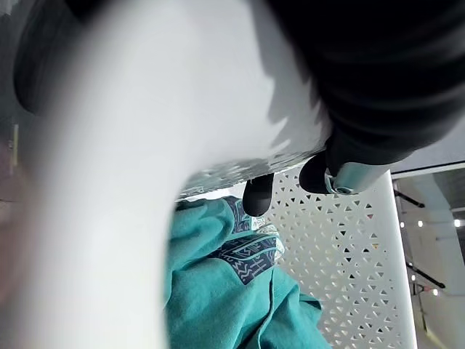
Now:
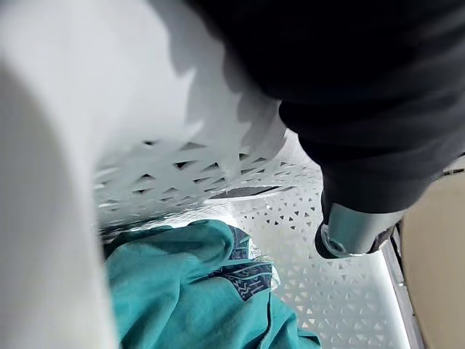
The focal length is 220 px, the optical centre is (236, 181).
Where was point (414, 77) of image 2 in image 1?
on the gripper
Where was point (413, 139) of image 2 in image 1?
on the gripper
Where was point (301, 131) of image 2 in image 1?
on the gripper
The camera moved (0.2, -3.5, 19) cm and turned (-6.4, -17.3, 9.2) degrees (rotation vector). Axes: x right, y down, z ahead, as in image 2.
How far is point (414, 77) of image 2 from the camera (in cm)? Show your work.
Same point in image 1: it moves with the camera, so can't triangulate
Estimated depth ≈ 4.8 cm
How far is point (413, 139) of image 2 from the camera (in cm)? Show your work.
Same point in image 1: it moves with the camera, so can't triangulate
Estimated depth ≈ 6.1 cm
